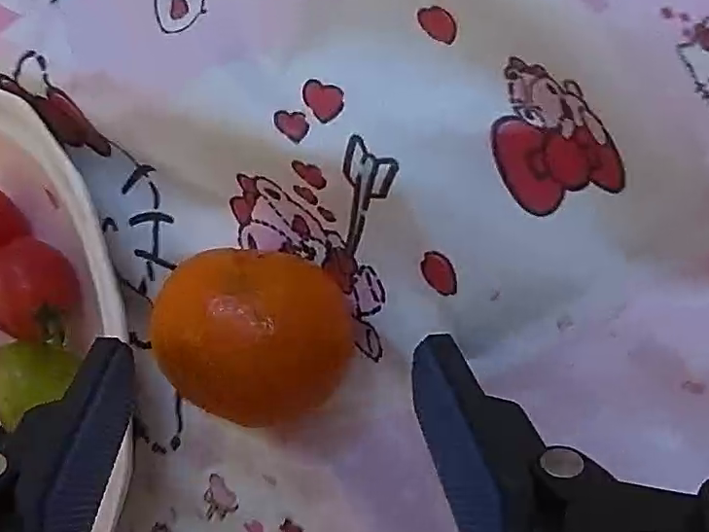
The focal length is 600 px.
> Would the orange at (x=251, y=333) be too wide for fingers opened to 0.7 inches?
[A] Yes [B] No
A
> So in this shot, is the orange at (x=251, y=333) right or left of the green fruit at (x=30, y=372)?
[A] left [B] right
B
